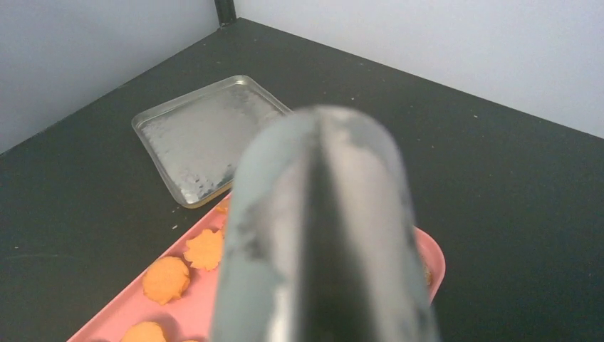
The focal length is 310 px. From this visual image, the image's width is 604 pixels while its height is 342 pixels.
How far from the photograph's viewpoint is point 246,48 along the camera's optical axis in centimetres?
56.3

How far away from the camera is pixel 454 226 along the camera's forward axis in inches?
12.44

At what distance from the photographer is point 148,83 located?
0.501 meters

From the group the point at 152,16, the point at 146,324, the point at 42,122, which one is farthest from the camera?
the point at 152,16

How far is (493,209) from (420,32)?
28.9cm

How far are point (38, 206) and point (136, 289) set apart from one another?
0.181 meters

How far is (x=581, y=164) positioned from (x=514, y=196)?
108 millimetres

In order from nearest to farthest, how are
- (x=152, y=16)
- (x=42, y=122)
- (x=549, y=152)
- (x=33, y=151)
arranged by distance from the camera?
(x=549, y=152) → (x=33, y=151) → (x=42, y=122) → (x=152, y=16)

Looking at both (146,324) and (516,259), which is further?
(516,259)

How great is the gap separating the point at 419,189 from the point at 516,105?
0.242m

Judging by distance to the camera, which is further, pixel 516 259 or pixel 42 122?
pixel 42 122

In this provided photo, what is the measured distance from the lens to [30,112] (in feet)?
1.536

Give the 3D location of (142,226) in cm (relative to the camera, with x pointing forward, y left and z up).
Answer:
(32.8, 16.8, -5.9)

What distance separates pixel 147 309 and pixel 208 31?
590 millimetres

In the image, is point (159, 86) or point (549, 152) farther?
point (159, 86)

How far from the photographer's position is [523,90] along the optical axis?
432 mm

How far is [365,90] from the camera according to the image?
46.9cm

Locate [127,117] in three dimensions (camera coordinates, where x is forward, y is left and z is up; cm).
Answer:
(44.8, 25.1, 8.0)

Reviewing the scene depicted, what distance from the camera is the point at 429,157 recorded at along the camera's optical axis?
37.7 centimetres

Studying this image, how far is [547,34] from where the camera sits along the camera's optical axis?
37.7 centimetres

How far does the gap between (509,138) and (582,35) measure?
137 mm

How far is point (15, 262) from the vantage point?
307 mm

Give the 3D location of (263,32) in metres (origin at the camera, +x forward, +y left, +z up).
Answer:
(0.602, 0.069, 0.273)
